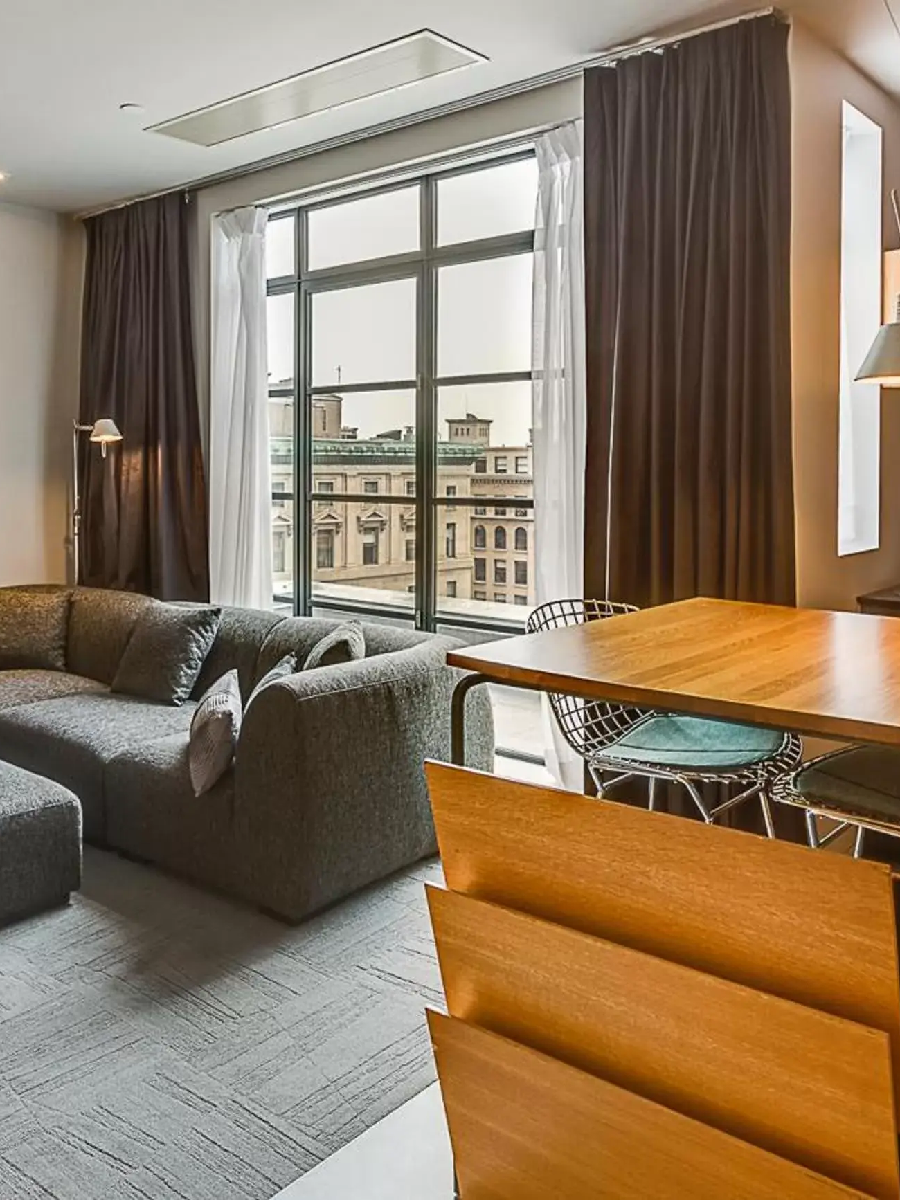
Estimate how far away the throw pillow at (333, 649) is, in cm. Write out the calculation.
Edges: (300, 667), (366, 653)
Physical size: about 23.5 cm
Size in pixels = sqrt((366 - 300)^2 + (667 - 653)^2) = 67 px
Focal length: about 1090 px
Depth = focal length * physical size / size in pixels = 1090 * 23.5 / 67 = 382.3 cm
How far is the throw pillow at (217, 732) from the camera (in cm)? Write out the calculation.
Edges: (228, 670), (199, 796)
Physical size: about 40.1 cm
Size in pixels = sqrt((228 - 199)^2 + (796 - 670)^2) = 129 px
Depth = focal length * physical size / size in pixels = 1090 * 40.1 / 129 = 338.8 cm
